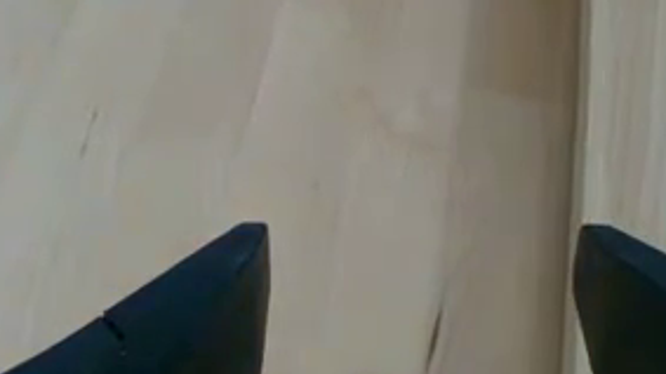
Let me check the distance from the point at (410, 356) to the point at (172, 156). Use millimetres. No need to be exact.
134mm
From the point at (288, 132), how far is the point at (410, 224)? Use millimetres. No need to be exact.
69mm
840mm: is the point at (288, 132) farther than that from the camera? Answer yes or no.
no
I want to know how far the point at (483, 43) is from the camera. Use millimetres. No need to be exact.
381mm
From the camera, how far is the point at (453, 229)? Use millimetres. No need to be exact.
341mm
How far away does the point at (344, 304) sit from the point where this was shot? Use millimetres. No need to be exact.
323mm
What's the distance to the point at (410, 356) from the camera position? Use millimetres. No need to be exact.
318mm
